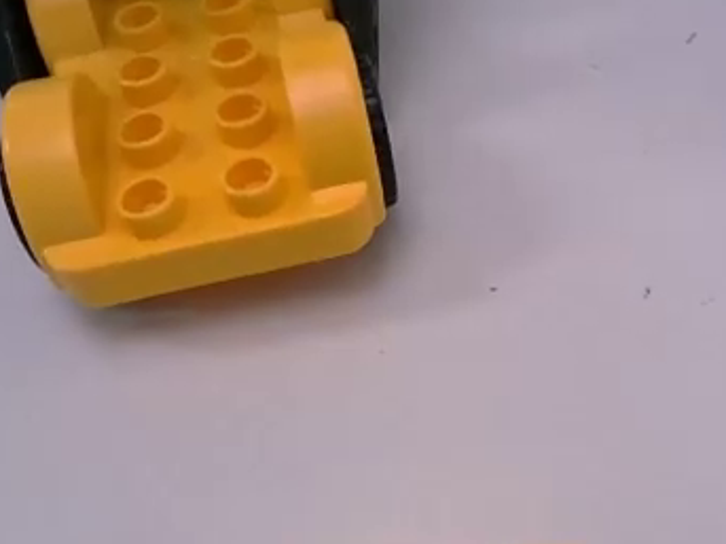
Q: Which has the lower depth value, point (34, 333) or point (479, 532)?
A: Point (479, 532).
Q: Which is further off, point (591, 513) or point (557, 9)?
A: Point (557, 9).
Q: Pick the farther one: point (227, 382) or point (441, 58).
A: Point (441, 58).
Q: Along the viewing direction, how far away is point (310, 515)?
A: 0.119 m.
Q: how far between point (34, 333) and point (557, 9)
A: 0.135 m.
